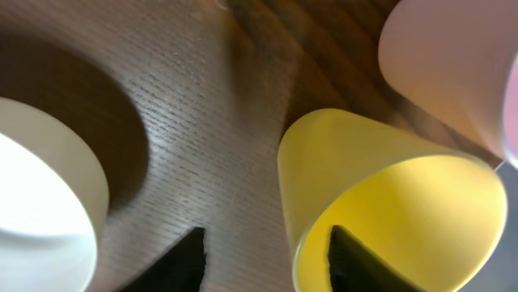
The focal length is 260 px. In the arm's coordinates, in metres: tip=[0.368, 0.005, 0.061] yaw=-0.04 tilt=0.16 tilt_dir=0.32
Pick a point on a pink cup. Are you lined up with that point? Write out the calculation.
Pink cup: pixel (453, 73)
Where the gripper would land: (242, 156)
Gap right in the image ≈ 0.065 m
Gap up in the image ≈ 0.058 m
Image right, in the arm's axes = (cos(yaw), sin(yaw)) = (cos(-0.04), sin(-0.04)) = (0.999, -0.040)
Image up, in the arm's axes = (-sin(yaw), cos(yaw)) = (0.040, 0.999)
Move = gap right × image right + gap up × image up = 0.065 × (0.999, -0.040) + 0.058 × (0.040, 0.999) = (0.067, 0.055) m
Target = tip + move = (0.368, 0.005) + (0.067, 0.055) = (0.435, 0.060) m
Distance to move = √(0.067² + 0.055²) = 0.087 m
Lined up (within 0.02 m)? 0.087 ≥ 0.02, so no
